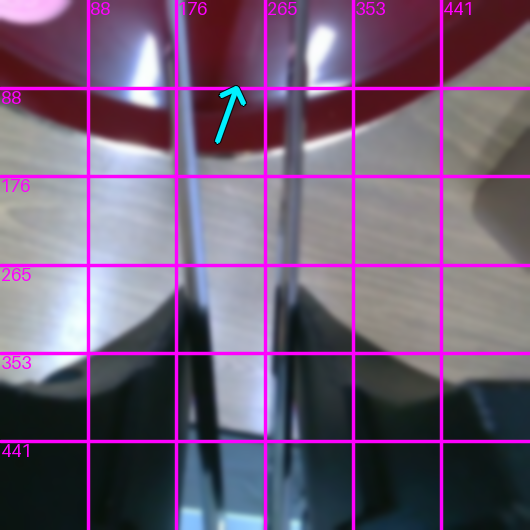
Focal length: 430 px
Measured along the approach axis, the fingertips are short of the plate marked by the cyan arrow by 91 mm.
